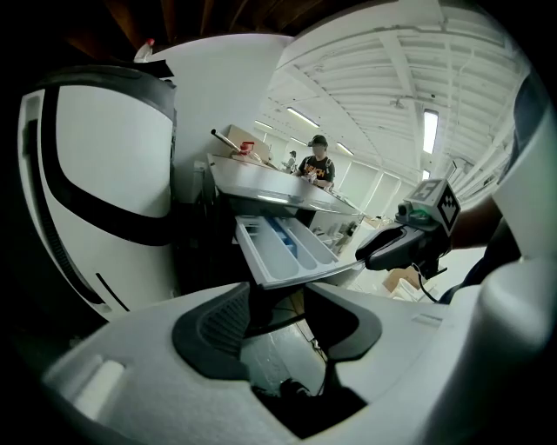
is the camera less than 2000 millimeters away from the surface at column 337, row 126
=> No
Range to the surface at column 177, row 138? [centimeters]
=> 103.9
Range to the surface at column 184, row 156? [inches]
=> 46.7
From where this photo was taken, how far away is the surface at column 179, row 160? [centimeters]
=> 117.0
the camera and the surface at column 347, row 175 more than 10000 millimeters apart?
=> No
